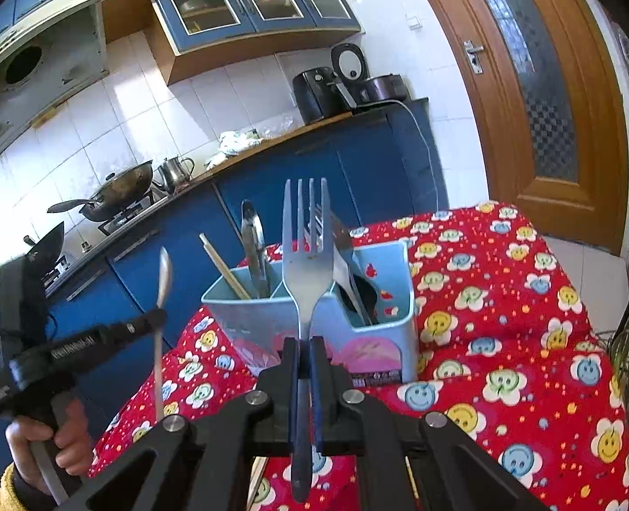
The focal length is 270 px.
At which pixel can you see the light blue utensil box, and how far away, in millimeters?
(384,341), 194 millimeters

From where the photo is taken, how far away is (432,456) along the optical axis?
49mm

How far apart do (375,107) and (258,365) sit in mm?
1297

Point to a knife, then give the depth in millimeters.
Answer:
(254, 243), 261 millimeters

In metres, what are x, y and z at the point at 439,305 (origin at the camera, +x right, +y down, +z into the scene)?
(0.137, 0.052, 0.268)

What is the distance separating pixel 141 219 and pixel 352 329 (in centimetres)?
67.1

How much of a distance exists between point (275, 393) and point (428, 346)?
0.216m

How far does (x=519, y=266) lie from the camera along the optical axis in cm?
26.2

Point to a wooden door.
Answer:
(551, 81)

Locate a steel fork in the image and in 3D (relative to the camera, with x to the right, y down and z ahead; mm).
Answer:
(303, 255), at (-5, 0, 137)

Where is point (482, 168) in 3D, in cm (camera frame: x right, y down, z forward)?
(92.8, -49.4, 123.0)

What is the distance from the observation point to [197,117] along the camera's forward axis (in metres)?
1.092

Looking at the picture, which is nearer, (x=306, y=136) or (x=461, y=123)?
(x=306, y=136)

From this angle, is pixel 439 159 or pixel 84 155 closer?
pixel 84 155

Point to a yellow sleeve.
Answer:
(2, 507)

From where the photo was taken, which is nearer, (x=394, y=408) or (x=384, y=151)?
(x=394, y=408)

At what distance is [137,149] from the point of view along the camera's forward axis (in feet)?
3.142

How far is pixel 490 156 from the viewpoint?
44.36 inches

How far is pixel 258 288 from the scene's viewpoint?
10.69 inches

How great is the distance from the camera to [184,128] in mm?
1067

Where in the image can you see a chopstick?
[223,265]

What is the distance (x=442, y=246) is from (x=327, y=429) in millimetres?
353

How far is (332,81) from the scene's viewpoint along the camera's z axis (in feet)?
3.604
